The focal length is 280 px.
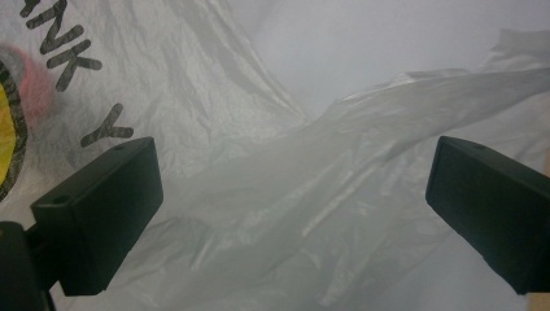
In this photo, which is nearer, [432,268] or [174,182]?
[432,268]

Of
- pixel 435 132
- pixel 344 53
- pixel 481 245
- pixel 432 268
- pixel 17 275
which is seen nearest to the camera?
pixel 17 275

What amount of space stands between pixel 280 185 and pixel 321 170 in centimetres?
2.8

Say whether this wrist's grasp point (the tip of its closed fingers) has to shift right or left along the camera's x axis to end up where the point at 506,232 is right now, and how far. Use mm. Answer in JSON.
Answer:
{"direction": "right", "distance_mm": 47}

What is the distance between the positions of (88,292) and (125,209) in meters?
0.02

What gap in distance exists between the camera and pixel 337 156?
184 mm

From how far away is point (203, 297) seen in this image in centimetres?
16.5

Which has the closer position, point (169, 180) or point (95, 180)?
point (95, 180)

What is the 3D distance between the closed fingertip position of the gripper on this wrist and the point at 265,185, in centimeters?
7.6

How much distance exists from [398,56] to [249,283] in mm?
188

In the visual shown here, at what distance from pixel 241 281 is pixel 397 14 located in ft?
0.75

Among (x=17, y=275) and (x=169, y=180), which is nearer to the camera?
(x=17, y=275)

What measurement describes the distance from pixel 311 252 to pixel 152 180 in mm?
107

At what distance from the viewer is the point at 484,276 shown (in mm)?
147

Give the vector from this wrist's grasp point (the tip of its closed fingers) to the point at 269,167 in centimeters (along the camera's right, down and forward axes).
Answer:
(-1.4, 0.6, 7.7)

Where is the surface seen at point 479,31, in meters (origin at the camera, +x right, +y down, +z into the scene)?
(0.151, -0.092, 0.206)

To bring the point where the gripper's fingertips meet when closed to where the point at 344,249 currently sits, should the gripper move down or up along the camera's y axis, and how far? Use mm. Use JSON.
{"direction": "down", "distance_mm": 52}

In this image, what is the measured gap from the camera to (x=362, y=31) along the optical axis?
0.732 ft

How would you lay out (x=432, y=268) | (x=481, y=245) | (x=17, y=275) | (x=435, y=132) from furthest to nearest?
(x=435, y=132), (x=432, y=268), (x=481, y=245), (x=17, y=275)

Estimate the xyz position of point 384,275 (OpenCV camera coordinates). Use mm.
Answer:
(60, 66, 154)

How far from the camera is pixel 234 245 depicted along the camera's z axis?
17.0 cm

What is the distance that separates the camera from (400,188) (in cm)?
17.1

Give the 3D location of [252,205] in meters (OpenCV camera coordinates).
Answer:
(-0.015, 0.032, 0.180)

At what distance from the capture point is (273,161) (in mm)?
190

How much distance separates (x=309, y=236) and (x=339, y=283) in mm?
30

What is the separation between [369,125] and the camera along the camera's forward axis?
0.19 metres

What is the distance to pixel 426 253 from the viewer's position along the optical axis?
156 millimetres
